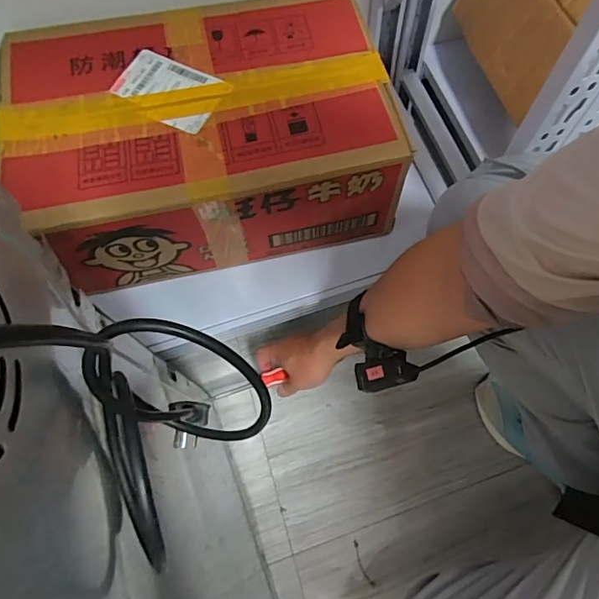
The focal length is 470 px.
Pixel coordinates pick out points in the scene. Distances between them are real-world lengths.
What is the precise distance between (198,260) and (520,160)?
418 mm

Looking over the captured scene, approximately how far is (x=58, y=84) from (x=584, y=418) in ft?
2.388

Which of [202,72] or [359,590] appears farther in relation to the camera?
[359,590]

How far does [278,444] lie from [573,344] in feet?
1.525

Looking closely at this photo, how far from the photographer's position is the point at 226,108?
1.832 ft

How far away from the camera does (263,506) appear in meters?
0.718

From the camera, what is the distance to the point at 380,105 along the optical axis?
1.771 feet

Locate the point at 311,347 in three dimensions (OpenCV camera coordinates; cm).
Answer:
(1.6, 6.1, 61.9)

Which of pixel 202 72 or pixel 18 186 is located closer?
pixel 18 186

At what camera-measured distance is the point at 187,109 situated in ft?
1.833

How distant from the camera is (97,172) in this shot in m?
0.522

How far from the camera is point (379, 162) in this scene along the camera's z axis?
0.515 m

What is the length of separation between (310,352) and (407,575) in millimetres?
348

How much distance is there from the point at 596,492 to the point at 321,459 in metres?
0.368

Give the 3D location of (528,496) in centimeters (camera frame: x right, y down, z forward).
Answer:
(34.0, 29.2, 70.1)

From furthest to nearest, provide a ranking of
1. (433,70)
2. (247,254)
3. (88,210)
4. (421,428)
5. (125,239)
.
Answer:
(433,70) → (421,428) → (247,254) → (125,239) → (88,210)

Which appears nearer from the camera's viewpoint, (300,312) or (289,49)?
(289,49)

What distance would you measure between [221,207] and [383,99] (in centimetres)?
23.2

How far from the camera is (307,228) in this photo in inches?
24.66

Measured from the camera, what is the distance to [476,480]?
711 millimetres

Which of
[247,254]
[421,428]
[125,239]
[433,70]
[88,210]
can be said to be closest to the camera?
[88,210]

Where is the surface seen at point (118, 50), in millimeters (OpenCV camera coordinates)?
(-227, -313, 589)

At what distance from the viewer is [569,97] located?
0.393m
